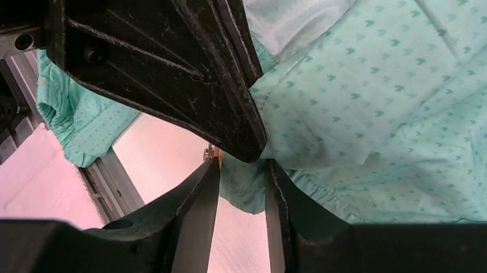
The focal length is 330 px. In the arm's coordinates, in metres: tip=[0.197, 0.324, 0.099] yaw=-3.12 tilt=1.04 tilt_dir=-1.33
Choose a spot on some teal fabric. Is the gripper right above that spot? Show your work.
Teal fabric: at (86, 121)
Where the gripper would land: (287, 167)
Error right in the picture ~ -0.174 m
Error up in the picture ~ 0.039 m
Picture right, in the arm's axes = (cos(yaw), sin(yaw)) = (cos(-3.12), sin(-3.12)) = (-1.000, -0.022)
Picture up, in the arm's axes = (-sin(yaw), cos(yaw)) = (0.022, -1.000)
Move = error right * picture right + error up * picture up = -0.174 * (-1.000, -0.022) + 0.039 * (0.022, -1.000) = (0.175, -0.035) m
Target = tip + move = (0.197, 0.324) + (0.175, -0.035) = (0.372, 0.289) m
Length of the move = sqrt(0.175**2 + (-0.035)**2) = 0.178 m
Lined up (within 0.02 m)? 0.178 >= 0.02, so no
